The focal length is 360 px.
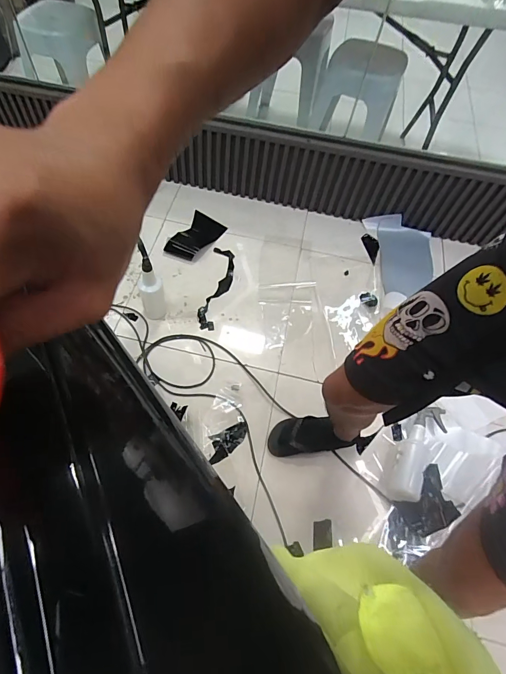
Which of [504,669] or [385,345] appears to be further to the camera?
[504,669]

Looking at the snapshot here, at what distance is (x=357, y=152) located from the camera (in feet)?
4.716

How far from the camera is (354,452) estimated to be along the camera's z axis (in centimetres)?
111.8

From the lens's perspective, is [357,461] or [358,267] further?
[358,267]

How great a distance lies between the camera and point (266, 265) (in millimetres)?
1468

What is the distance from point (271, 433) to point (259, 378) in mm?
194

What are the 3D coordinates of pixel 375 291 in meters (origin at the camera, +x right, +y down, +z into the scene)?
(0.477, -0.168, 1.475)

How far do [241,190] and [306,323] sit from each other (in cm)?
72.3

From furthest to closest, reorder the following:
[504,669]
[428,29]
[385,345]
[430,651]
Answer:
[428,29]
[504,669]
[385,345]
[430,651]

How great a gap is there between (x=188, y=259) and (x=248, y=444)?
794 millimetres

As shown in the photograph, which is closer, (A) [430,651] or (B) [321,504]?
(A) [430,651]

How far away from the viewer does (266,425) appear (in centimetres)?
113.8

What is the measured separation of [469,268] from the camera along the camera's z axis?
0.506 m

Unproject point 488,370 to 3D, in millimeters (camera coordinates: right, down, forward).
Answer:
(301, 47, 489)

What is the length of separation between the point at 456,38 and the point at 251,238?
1073 mm

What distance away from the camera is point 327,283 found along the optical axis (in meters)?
1.456

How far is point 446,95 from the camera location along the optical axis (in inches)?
60.34

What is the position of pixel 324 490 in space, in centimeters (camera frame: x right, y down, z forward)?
(20.3, 45.5, 104.8)

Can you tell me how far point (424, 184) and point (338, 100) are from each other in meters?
0.532

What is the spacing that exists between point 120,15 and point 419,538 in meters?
2.227

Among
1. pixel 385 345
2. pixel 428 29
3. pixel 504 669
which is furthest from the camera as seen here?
pixel 428 29

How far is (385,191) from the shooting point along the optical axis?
1556 millimetres

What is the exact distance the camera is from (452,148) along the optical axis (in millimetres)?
2352
